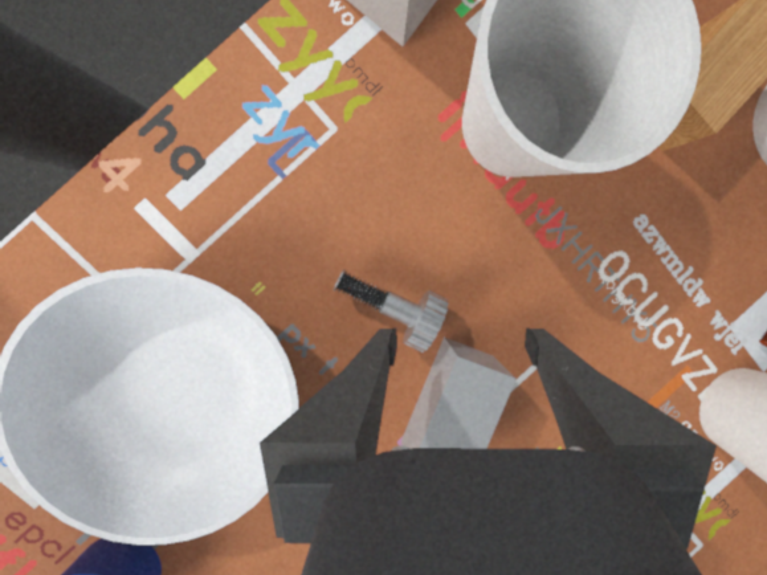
Query: Relative to the gripper, where exactly is the block located at (x=733, y=65): left/right, above/below, ahead/behind in millimetres?
Result: The move is 121 mm to the right, 106 mm up and 59 mm forward.
Query: Determine whether the gripper is lined up with the bolt located at (x=400, y=309) to a tolerance of 10 mm.
Result: No.
Query: How far left/right must the TCP travel to sit in line with the bowl located at (x=142, y=406) in millimetres?
Result: It's 153 mm to the left.
Query: Which is closer to the end-of-arm tool, the cup located at (x=579, y=70) or the spot at (x=571, y=318)?
Result: It would be the spot at (x=571, y=318).
Query: Would you say the block located at (x=459, y=399) is less than 20 mm from the gripper's fingertips?
Result: No.
